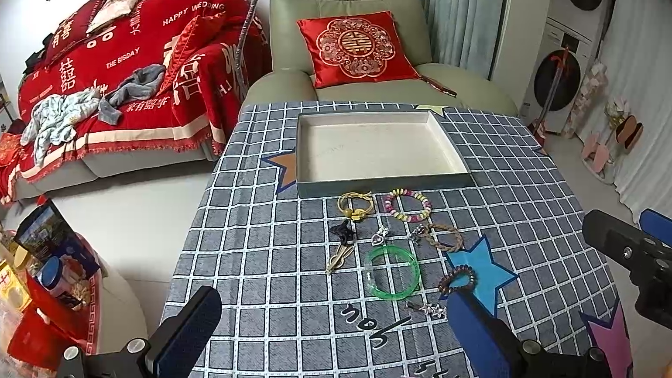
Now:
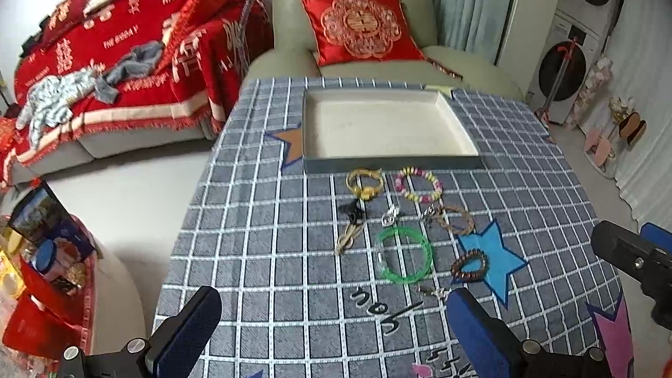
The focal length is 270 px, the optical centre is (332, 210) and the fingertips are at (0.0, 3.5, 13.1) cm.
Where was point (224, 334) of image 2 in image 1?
[223, 347]
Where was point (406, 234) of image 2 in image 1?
[395, 252]
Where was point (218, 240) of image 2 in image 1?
[217, 260]
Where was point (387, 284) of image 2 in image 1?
[376, 301]
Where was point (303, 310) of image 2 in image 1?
[296, 326]
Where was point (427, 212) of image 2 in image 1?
[416, 231]
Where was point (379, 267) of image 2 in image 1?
[368, 285]
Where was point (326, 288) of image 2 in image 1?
[318, 305]
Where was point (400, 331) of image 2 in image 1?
[389, 345]
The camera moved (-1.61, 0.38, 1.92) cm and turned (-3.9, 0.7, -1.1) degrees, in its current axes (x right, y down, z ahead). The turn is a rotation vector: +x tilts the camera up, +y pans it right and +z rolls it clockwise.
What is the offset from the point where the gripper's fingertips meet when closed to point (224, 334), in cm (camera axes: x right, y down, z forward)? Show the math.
Same point in image 1: (223, 347)
Lens distortion: too large to triangulate
Depth by eye ≈ 26.6 cm
Right of the camera ≈ -12.2 cm
Down from the camera ≈ 14.0 cm
From the fingertips = (right, down, depth) − fingertips = (-12.2, 14.0, 26.6) − (0.0, 3.5, 13.1) = (-12.2, 10.5, 13.5) cm
Between the fingers? no
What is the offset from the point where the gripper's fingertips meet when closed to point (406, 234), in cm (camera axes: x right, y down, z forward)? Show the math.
Same point in image 1: (395, 252)
Lens distortion: small
With the camera's turn undone = (395, 252) rotated by (3.9, -0.7, 1.1) degrees = (390, 234)
Shift in x = 390 − 406 = -16 px
Pixels from centre = 390 − 332 = 58 px
Depth = (focal length × move right − pixels from centre × move ahead) / shift = (270 × (-1.61) − 58 × 1.92) / (-16) = (-434.7 − 111.36) / (-16) = -546.06 / (-16) = 34.1 cm
Right of the camera ≈ 9.7 cm
Down from the camera ≈ 3.0 cm
From the fingertips = (right, down, depth) − fingertips = (9.7, 3.0, 34.1) − (0.0, 3.5, 13.1) = (9.7, -0.5, 21.0) cm
Between the fingers? no
